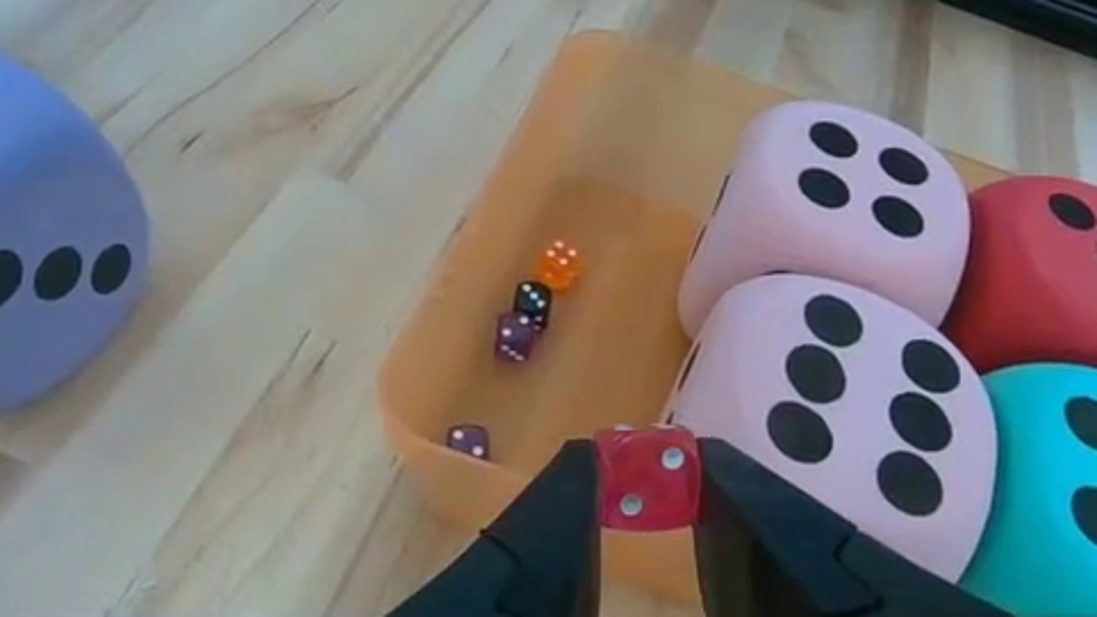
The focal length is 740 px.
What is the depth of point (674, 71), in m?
0.290
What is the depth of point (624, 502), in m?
0.101
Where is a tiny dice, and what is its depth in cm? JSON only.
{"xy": [535, 294], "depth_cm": 27.2}
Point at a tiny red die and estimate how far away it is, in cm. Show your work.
Pixel: (647, 456)
Edges: (646, 429), (651, 530)
Size in pixels = √((651 - 646)² + (530 - 429)²) = 101 px
Physical size ≈ 1.4 cm
Depth = focal length · physical size / size in pixels = 740 · 1.4 / 101 = 10.3 cm
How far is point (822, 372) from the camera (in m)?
0.193
